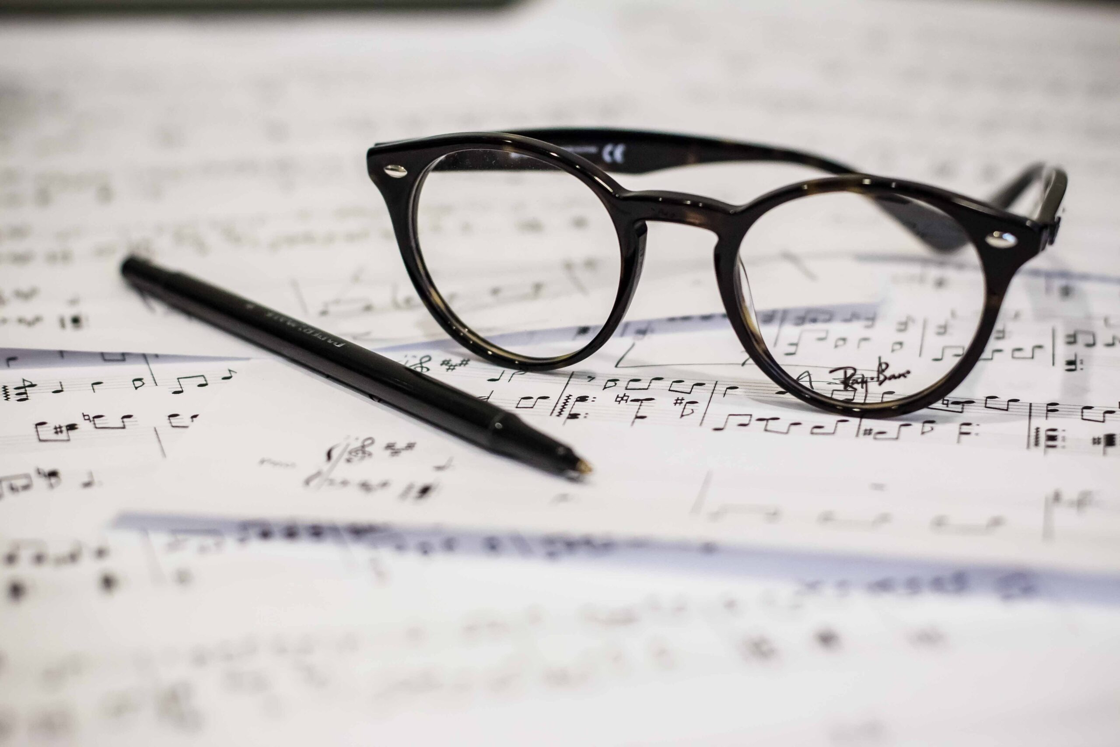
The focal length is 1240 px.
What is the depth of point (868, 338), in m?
0.24
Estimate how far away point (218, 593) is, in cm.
18.3
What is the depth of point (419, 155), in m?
0.23
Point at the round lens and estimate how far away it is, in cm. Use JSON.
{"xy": [861, 292], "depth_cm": 25.3}
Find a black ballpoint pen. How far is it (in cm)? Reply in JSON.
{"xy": [356, 367], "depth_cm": 22.0}
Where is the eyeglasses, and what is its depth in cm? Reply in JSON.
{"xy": [775, 257], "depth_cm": 26.7}
